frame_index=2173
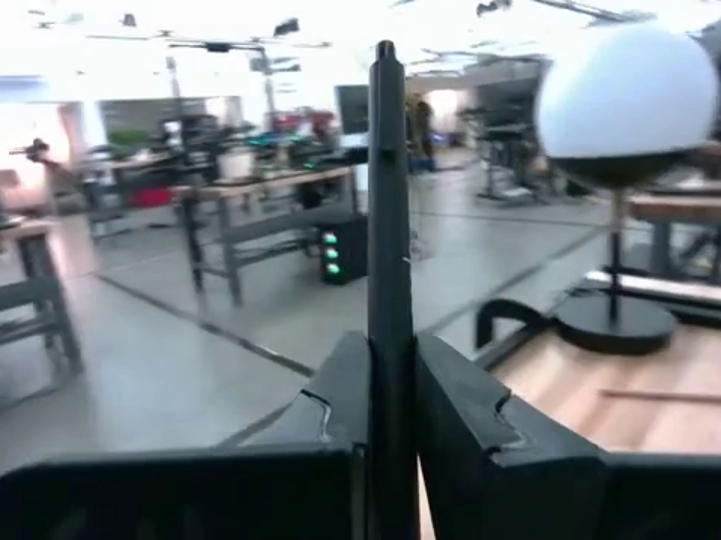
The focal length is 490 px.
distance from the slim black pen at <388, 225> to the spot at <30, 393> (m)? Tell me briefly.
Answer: About 3.14 metres apart.
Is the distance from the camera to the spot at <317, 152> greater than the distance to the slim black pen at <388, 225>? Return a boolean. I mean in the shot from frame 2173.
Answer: True
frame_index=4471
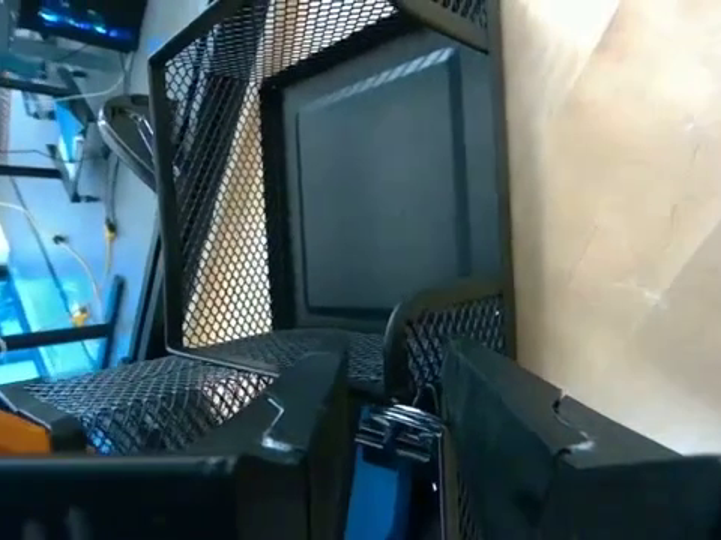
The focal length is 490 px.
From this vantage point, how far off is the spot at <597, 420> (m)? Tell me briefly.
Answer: About 0.07 metres.
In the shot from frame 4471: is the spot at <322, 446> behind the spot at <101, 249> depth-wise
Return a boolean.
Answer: False
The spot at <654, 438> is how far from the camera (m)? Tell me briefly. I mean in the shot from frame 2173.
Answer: Close to 0.47 metres.
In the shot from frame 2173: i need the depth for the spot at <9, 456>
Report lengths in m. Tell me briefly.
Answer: The camera is 2.08 metres from the spot at <9, 456>.
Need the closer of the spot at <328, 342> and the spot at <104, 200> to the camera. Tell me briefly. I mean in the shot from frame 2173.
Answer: The spot at <328, 342> sits closer.
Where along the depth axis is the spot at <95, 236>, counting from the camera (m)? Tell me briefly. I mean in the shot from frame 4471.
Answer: About 2.72 metres.
